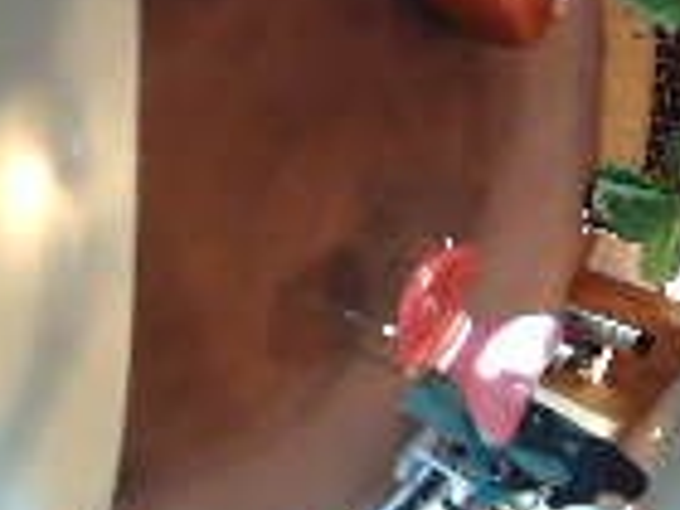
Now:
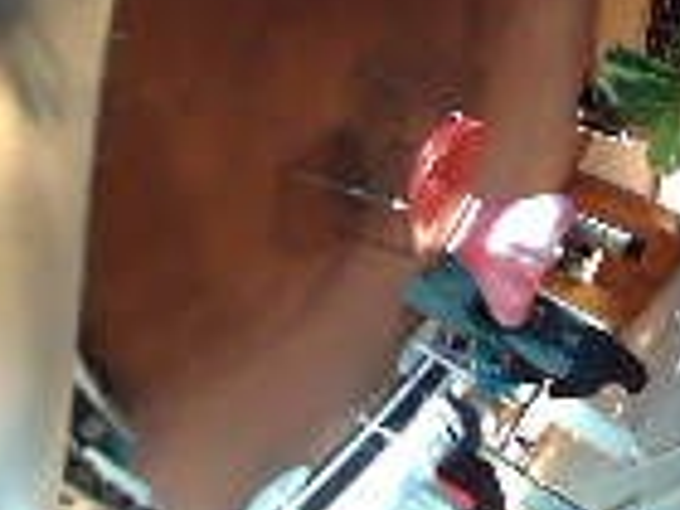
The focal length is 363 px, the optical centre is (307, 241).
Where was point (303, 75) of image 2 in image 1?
[307, 200]
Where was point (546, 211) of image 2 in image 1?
[535, 333]
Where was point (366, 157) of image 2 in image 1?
[365, 274]
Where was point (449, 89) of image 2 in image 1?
[449, 207]
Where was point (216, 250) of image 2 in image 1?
[215, 357]
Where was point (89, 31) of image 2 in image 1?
[118, 398]
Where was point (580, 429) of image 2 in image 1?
out of view
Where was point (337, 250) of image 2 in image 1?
[334, 361]
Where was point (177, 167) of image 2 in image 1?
[185, 281]
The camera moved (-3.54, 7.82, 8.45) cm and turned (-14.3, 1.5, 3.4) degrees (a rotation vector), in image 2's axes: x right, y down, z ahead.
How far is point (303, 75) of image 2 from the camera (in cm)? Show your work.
Same point in image 1: (307, 200)
Lens distortion: too large to triangulate
Depth by eye ≈ 106.2 cm
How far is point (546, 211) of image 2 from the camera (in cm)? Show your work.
Same point in image 1: (535, 333)
Lens distortion: too large to triangulate
Depth by eye ≈ 111.9 cm
